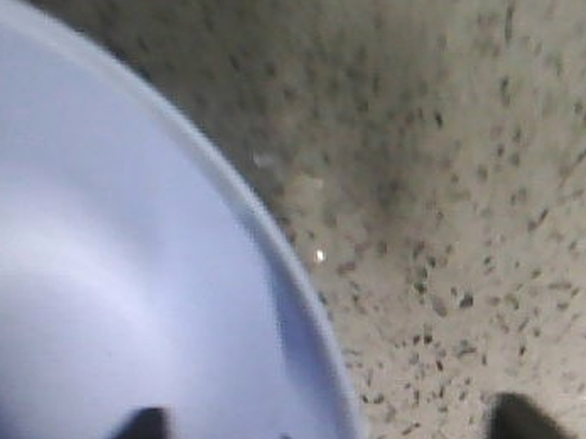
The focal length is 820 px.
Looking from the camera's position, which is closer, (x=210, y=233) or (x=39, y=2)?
(x=210, y=233)

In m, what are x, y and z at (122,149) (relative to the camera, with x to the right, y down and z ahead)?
(-0.031, -0.013, 0.154)

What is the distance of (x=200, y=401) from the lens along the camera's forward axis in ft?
0.535

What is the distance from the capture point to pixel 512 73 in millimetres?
165

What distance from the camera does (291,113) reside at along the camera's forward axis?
0.171 metres

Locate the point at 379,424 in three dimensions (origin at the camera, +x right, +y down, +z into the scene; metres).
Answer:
(0.018, 0.043, 0.171)

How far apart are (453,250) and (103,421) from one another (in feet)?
0.262

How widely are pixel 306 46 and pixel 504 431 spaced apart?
94mm

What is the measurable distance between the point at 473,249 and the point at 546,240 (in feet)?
0.048

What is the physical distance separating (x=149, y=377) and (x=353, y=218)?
2.07 inches

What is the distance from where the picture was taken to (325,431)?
13.7 centimetres

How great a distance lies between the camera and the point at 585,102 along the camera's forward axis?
0.164 meters

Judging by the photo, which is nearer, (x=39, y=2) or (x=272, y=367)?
(x=272, y=367)

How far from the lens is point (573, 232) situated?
0.165m

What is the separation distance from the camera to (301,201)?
0.171 m

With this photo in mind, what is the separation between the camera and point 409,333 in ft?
0.559

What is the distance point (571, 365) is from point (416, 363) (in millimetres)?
32

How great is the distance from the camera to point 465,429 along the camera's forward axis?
0.170 m

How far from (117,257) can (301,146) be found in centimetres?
4.3

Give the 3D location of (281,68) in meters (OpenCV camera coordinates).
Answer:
(-0.002, -0.031, 0.170)

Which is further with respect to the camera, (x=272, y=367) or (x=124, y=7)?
(x=124, y=7)
